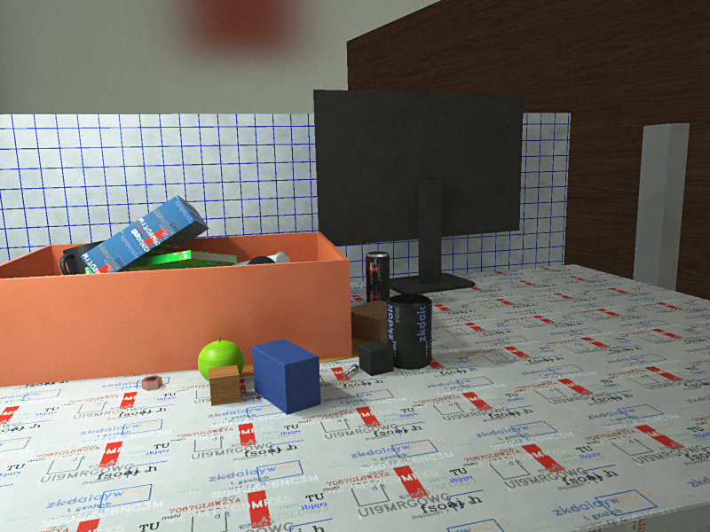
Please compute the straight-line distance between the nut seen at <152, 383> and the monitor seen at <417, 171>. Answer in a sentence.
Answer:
The distance separating the nut seen at <152, 383> and the monitor seen at <417, 171> is roughly 86.7 centimetres.
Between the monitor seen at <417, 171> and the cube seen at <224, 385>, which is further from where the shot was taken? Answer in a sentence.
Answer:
Between the cube seen at <224, 385> and the monitor seen at <417, 171>, the object deeper in the scene is the monitor.
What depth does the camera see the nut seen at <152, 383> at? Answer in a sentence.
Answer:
From where the picture was taken, the nut seen at <152, 383> is about 83.9 centimetres away.
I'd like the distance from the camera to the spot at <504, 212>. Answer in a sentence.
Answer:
The distance from the camera to the spot at <504, 212> is 155.8 centimetres.
